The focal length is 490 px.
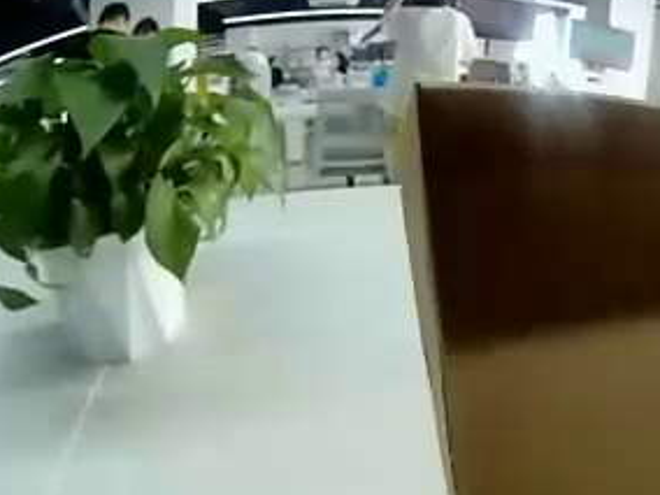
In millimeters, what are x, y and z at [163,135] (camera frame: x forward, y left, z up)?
(386, 141, 95)

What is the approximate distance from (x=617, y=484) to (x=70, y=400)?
438mm

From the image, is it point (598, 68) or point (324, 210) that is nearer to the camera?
point (324, 210)

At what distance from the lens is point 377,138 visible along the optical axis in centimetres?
307.5

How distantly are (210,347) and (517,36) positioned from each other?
10.932 ft

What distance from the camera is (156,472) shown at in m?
0.305

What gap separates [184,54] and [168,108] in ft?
0.229

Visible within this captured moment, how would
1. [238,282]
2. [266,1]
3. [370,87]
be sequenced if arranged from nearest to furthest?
1. [238,282]
2. [370,87]
3. [266,1]

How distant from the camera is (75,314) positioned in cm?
43.1

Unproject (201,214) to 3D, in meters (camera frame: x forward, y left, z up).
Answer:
(0.399, 0.108, 0.030)

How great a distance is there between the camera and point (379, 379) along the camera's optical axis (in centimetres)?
38.2

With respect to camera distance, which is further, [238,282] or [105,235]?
[238,282]

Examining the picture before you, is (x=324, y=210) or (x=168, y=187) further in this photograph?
(x=324, y=210)

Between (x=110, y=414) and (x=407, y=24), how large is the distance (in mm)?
2516

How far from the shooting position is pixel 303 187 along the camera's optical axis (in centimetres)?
325.8

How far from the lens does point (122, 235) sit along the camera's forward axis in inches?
15.49

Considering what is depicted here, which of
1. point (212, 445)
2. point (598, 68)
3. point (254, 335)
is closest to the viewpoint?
point (212, 445)

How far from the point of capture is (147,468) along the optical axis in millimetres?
310

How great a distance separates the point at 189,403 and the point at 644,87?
6.586 meters

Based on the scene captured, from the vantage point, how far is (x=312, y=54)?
6247 mm

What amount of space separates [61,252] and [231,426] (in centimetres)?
20.8

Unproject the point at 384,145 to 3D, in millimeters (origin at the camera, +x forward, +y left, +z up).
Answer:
(3084, -320, 652)

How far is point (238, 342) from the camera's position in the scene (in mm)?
459
